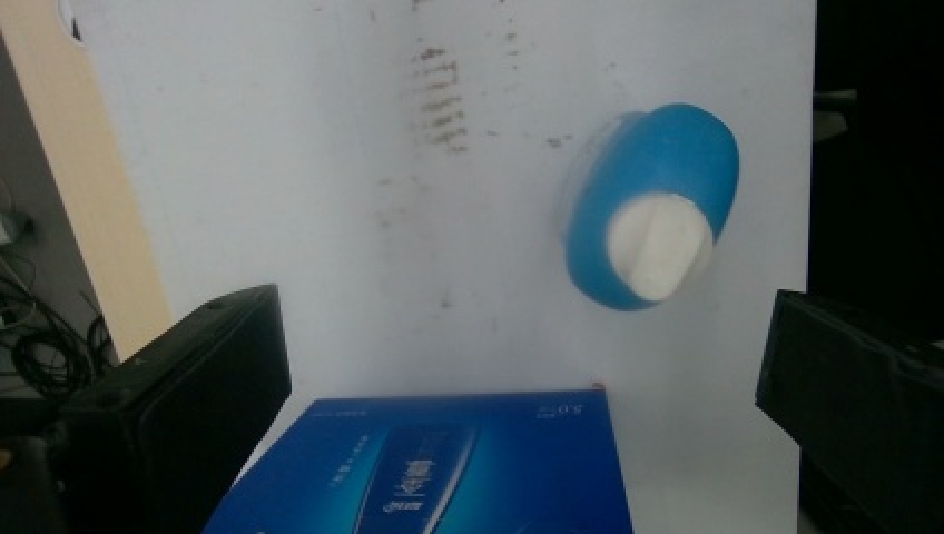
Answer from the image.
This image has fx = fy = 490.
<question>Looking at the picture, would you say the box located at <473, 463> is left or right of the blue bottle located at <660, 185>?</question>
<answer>left</answer>
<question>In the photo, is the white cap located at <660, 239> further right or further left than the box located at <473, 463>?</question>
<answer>right</answer>
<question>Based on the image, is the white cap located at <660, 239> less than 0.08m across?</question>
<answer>yep</answer>
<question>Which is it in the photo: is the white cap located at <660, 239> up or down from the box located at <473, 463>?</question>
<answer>up</answer>
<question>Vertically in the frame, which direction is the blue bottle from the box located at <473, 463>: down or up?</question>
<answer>up</answer>
